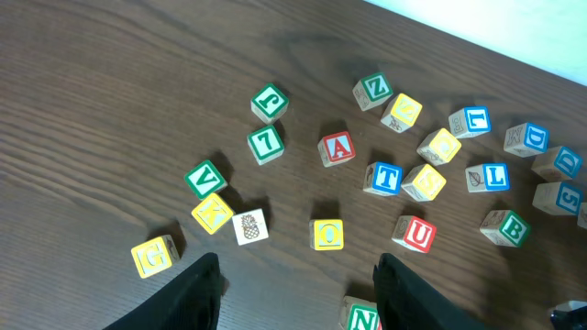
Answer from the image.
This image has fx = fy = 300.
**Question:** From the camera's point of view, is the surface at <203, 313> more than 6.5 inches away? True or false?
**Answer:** False.

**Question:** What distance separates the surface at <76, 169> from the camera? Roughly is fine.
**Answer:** About 12 inches.

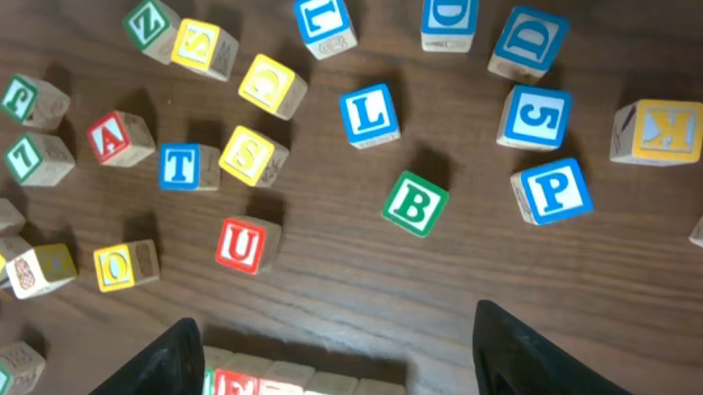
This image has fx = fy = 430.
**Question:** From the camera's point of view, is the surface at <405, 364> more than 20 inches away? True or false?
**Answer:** False.

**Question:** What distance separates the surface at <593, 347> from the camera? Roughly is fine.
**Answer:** About 10 inches.

